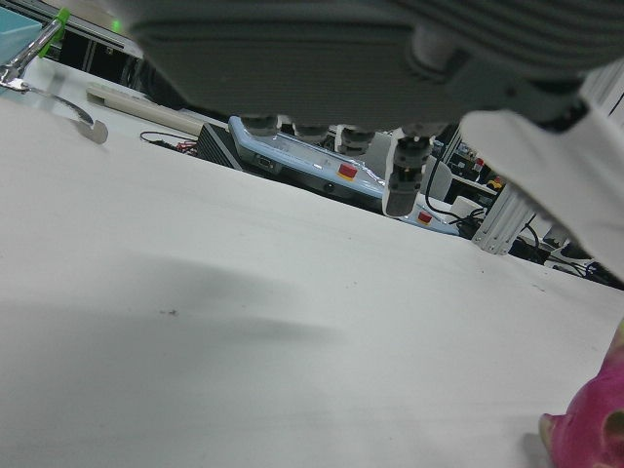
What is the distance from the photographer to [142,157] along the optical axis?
0.43m

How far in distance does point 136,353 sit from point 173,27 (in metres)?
0.17

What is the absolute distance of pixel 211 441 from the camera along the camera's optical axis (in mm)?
186

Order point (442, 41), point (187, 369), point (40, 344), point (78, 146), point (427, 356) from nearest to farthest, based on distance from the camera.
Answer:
point (442, 41) → point (40, 344) → point (187, 369) → point (427, 356) → point (78, 146)

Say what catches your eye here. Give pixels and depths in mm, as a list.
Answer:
- fruit (589, 433): 244 mm

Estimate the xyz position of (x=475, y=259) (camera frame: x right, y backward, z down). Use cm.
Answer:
(22.9, -63.7, 3.9)

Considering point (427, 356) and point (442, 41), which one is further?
point (427, 356)

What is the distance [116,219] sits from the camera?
31.0cm

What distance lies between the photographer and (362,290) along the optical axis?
0.38 meters

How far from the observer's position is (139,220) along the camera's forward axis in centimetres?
32.4

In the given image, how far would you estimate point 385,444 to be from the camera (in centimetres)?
22.9

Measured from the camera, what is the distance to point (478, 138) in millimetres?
86

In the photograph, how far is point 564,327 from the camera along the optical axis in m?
0.54

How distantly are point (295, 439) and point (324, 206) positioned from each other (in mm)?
365

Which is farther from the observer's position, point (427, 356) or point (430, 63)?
point (427, 356)

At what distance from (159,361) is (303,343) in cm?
9.2

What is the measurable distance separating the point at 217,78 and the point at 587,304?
29.74 inches

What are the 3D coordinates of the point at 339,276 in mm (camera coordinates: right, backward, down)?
(22, -386, 38)
